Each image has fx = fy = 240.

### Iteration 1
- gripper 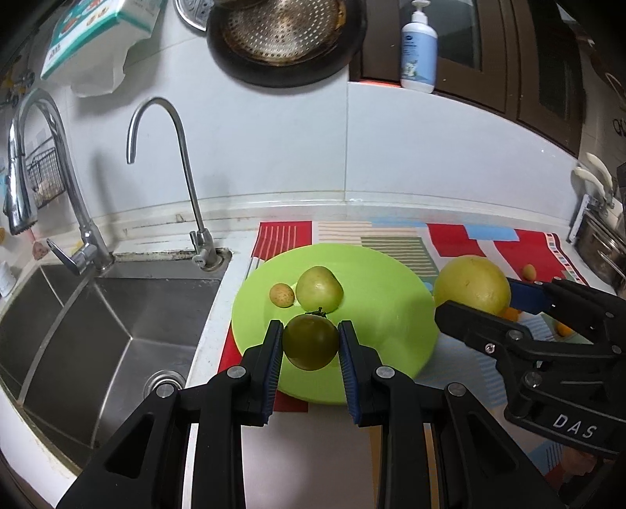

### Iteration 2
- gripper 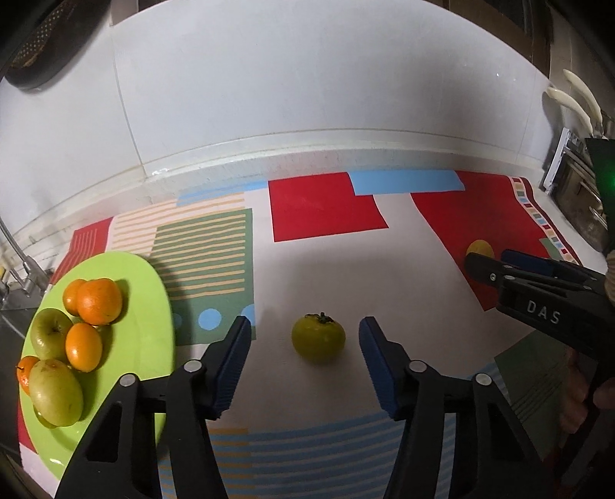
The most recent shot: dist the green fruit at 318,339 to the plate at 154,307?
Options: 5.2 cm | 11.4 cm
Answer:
11.4 cm
